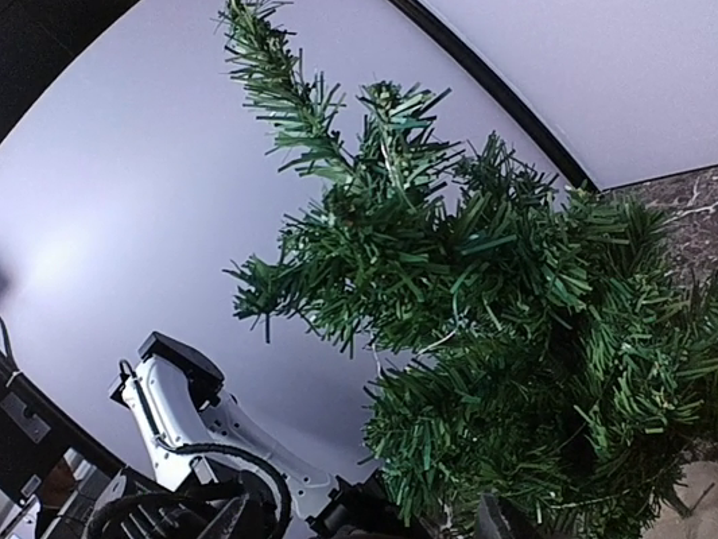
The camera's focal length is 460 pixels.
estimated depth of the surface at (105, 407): 68.1 cm
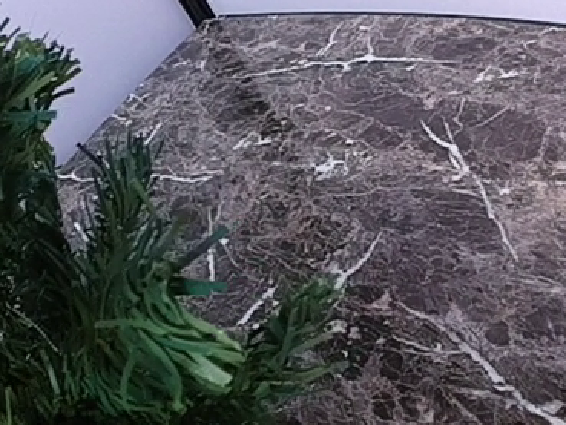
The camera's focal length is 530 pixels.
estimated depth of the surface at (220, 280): 43.1 cm
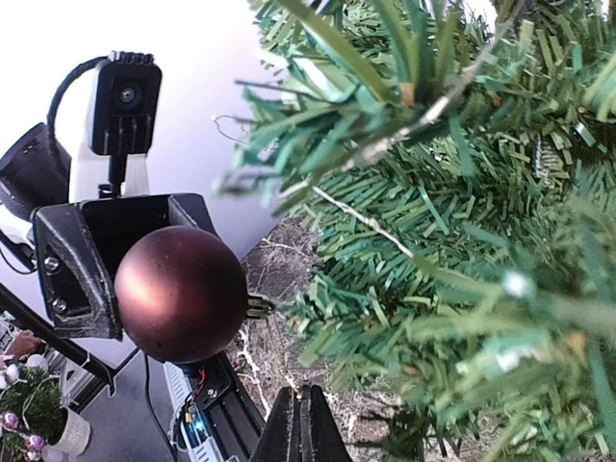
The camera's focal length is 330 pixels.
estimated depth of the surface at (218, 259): 10.1 cm
